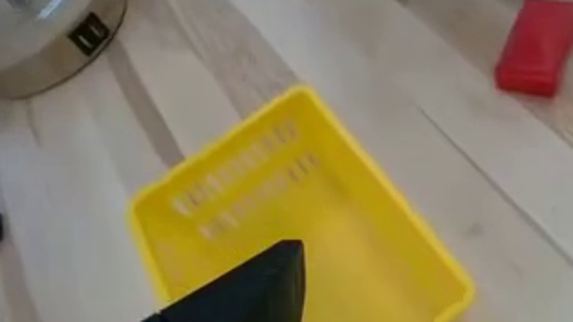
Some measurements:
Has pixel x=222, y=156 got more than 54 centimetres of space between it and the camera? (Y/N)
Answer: N
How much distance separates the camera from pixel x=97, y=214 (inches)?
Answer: About 16.2 inches from the camera.
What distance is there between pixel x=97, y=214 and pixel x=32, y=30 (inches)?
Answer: Approximately 7.1 inches.
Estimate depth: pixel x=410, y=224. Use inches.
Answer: That's 9.8 inches.
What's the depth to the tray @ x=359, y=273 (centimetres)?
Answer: It's roughly 30.8 centimetres from the lens.
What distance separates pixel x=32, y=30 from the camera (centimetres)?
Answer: It's roughly 50.5 centimetres from the lens.
